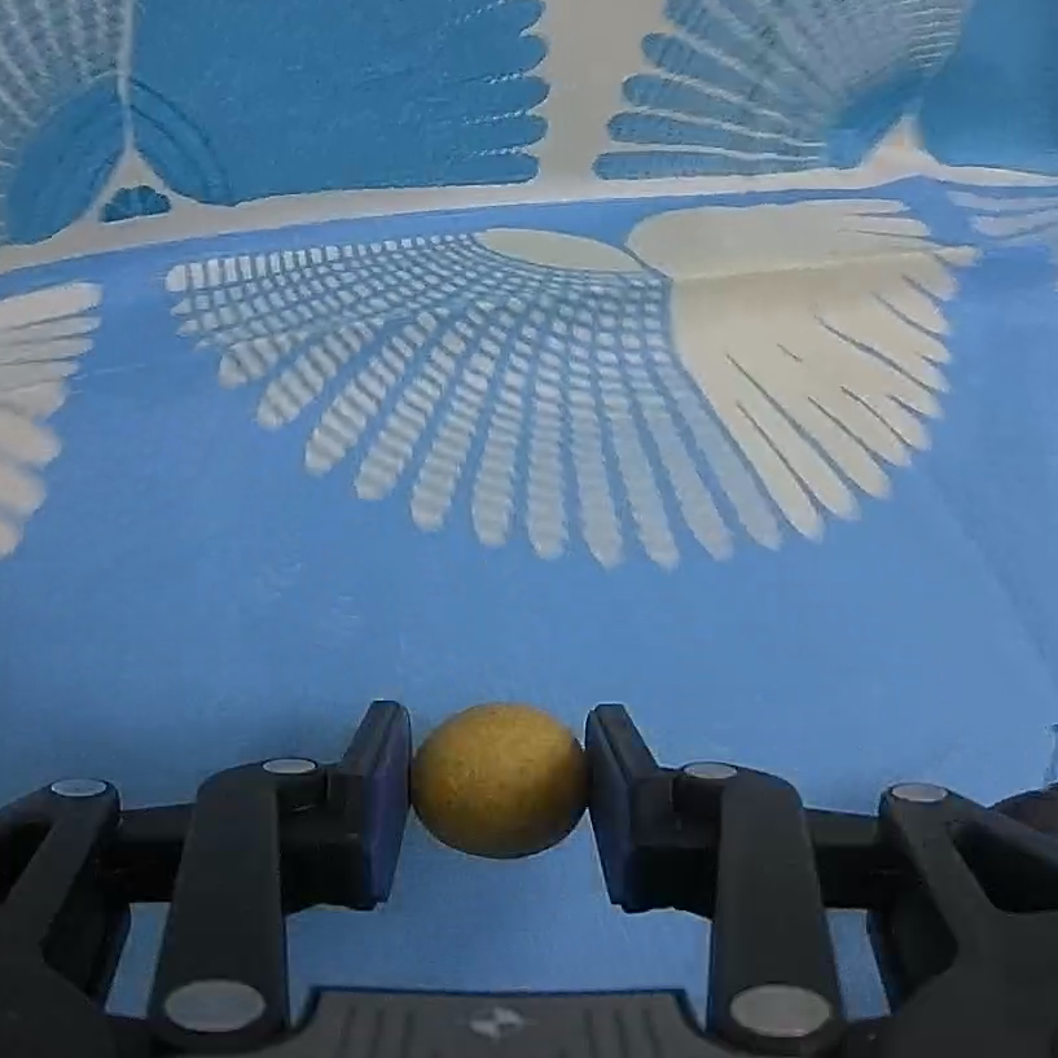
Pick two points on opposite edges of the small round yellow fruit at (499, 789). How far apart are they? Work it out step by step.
Real size ≈ 2.4 cm
Edges: (499, 703), (499, 857)
Apparent size = 857 − 703 = 154 px
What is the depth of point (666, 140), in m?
0.321
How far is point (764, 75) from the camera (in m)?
0.315
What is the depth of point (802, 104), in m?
0.328
